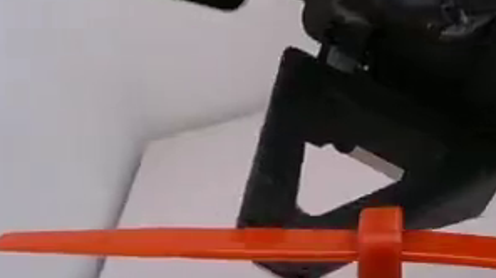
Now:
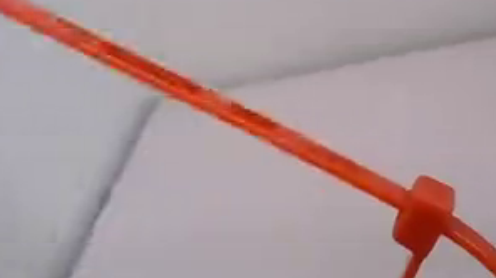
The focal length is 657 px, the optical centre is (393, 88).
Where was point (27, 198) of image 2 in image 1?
[29, 263]
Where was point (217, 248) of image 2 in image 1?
out of view
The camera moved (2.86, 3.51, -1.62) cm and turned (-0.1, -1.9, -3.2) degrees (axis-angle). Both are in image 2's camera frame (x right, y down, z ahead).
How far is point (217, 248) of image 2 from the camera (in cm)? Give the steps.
In image 1: out of view, so can't triangulate
Estimated depth ≈ 62.3 cm
